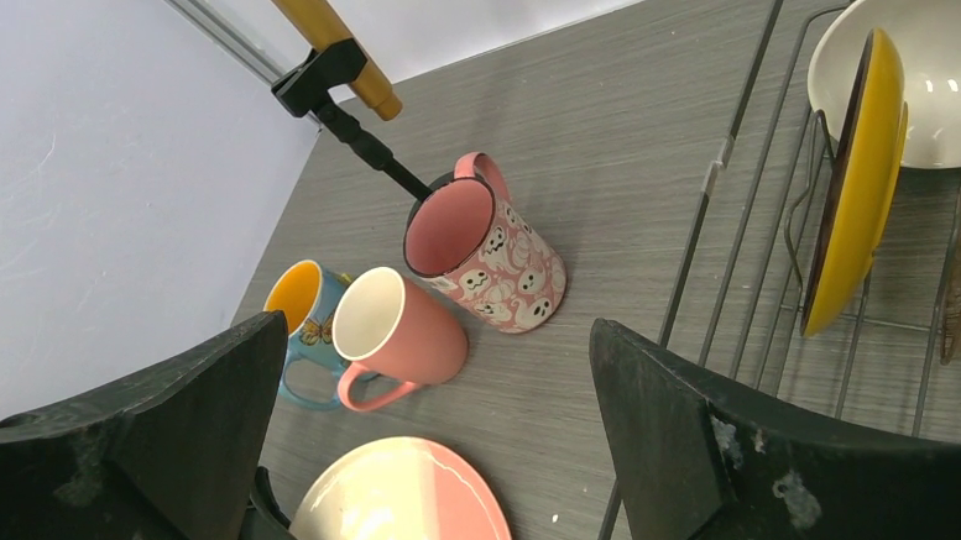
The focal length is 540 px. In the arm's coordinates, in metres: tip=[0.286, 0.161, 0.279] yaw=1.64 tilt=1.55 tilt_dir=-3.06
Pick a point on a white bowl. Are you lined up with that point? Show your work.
White bowl: at (913, 6)
Where the gripper would land if it went straight down: (712, 514)
Offset right in the image ≈ 0.189 m
Offset up in the image ≈ 0.195 m
Image right, in the arm's axes = (cos(yaw), sin(yaw)) = (cos(1.64), sin(1.64)) = (-0.069, 0.998)
Image up, in the arm's axes = (-sin(yaw), cos(yaw)) = (-0.998, -0.069)
Move = offset right × image right + offset up × image up = 0.189 × (-0.069, 0.998) + 0.195 × (-0.998, -0.069) = (-0.208, 0.175) m
New position = tip + move = (0.286, 0.161) + (-0.208, 0.175) = (0.078, 0.336) m
Distance to move = √((-0.208)² + 0.175²) = 0.272 m
Lined up (within 0.02 m)? 0.272 ≥ 0.02, so no
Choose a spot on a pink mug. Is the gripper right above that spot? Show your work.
Pink mug: at (479, 255)
Where the gripper would land if it went straight down: (712, 514)
Offset right in the image ≈ -0.076 m
Offset up in the image ≈ 0.157 m
Image right, in the arm's axes = (cos(yaw), sin(yaw)) = (cos(1.64), sin(1.64)) = (-0.069, 0.998)
Image up, in the arm's axes = (-sin(yaw), cos(yaw)) = (-0.998, -0.069)
Move = offset right × image right + offset up × image up = -0.076 × (-0.069, 0.998) + 0.157 × (-0.998, -0.069) = (-0.151, -0.087) m
New position = tip + move = (0.286, 0.161) + (-0.151, -0.087) = (0.135, 0.074) m
Distance to move = √((-0.151)² + (-0.087)²) = 0.174 m
Lined up (within 0.02 m)? 0.174 ≥ 0.02, so no
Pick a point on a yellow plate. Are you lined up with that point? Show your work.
Yellow plate: at (866, 168)
Where the gripper would land if it went straight down: (712, 514)
Offset right in the image ≈ 0.125 m
Offset up in the image ≈ 0.079 m
Image right, in the arm's axes = (cos(yaw), sin(yaw)) = (cos(1.64), sin(1.64)) = (-0.069, 0.998)
Image up, in the arm's axes = (-sin(yaw), cos(yaw)) = (-0.998, -0.069)
Move = offset right × image right + offset up × image up = 0.125 × (-0.069, 0.998) + 0.079 × (-0.998, -0.069) = (-0.087, 0.119) m
New position = tip + move = (0.286, 0.161) + (-0.087, 0.119) = (0.199, 0.280) m
Distance to move = √((-0.087)² + 0.119²) = 0.147 m
Lined up (within 0.02 m)? 0.147 ≥ 0.02, so no
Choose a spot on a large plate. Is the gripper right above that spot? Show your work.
Large plate: at (400, 507)
Where the gripper would land if it went straight down: (712, 514)
Offset right in the image ≈ -0.239 m
Offset up in the image ≈ 0.038 m
Image right, in the arm's axes = (cos(yaw), sin(yaw)) = (cos(1.64), sin(1.64)) = (-0.069, 0.998)
Image up, in the arm's axes = (-sin(yaw), cos(yaw)) = (-0.998, -0.069)
Move = offset right × image right + offset up × image up = -0.239 × (-0.069, 0.998) + 0.038 × (-0.998, -0.069) = (-0.021, -0.241) m
New position = tip + move = (0.286, 0.161) + (-0.021, -0.241) = (0.265, -0.080) m
Distance to move = √((-0.021)² + (-0.241)²) = 0.242 m
Lined up (within 0.02 m)? 0.242 ≥ 0.02, so no
